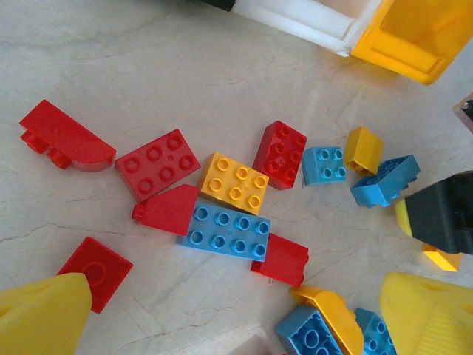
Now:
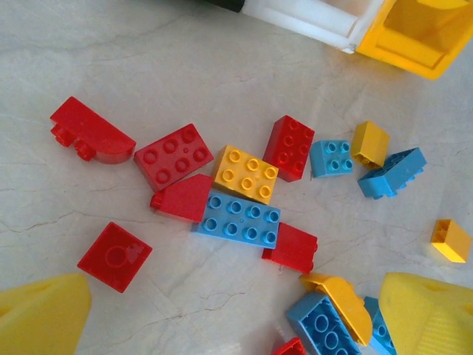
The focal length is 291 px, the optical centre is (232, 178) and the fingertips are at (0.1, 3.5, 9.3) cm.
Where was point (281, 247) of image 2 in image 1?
[270, 259]
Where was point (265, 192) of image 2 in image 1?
[255, 202]
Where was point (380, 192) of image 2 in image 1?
[374, 201]
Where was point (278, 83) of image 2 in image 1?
[270, 87]
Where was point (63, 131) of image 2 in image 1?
[34, 138]
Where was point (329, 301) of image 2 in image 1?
[319, 315]
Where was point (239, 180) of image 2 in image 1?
[228, 189]
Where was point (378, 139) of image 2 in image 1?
[371, 145]
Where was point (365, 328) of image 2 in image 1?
[356, 342]
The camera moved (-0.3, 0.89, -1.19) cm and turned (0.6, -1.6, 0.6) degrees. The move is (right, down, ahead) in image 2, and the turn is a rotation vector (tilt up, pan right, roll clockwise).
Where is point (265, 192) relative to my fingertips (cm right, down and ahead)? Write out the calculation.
In image 1: (255, 202)
Lens distortion: small
Corrected for the turn = (255, 202) rotated by (-0.6, 1.6, -0.6) degrees = (263, 205)
Disparity in y = 205 - 192 = 13 px
Pixels from centre = 205 - 178 = 27 px
Depth = (focal length × move down - pixels from centre × move ahead) / disparity = (291 × 0.89 - 27 × (-1.19)) / 13 = (258.99 - (-32.13)) / 13 = 291.12 / 13 = 22.4 cm
Right of the camera = (x - centre x) × depth / focal length = (265 - 232) × 22.4 / 291 = 2.5 cm
Down from the camera = (y - centre y) × depth / focal length = (192 - 178) × 22.4 / 291 = 1.1 cm
From the fingertips = (right, down, depth) - fingertips = (2.5, 1.1, 22.4) - (0.1, 3.5, 9.3) = (2.4, -2.4, 13.1) cm
Between the fingers? no
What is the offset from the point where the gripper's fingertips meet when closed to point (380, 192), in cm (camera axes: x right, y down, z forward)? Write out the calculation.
In image 1: (374, 201)
Lens distortion: small
Corrected for the turn = (374, 201) rotated by (-0.6, 1.6, -0.6) degrees = (385, 203)
Disparity in y = 203 - 192 = 11 px
Pixels from centre = 203 - 178 = 25 px
Depth = (focal length × move down - pixels from centre × move ahead) / disparity = (291 × 0.89 - 25 × (-1.19)) / 11 = (258.99 - (-29.75)) / 11 = 288.74 / 11 = 26.2 cm
Right of the camera ≈ 13.5 cm
Down from the camera ≈ 1.3 cm
From the fingertips = (right, down, depth) - fingertips = (13.5, 1.3, 26.2) - (0.1, 3.5, 9.3) = (13.4, -2.2, 16.9) cm
Between the fingers? no
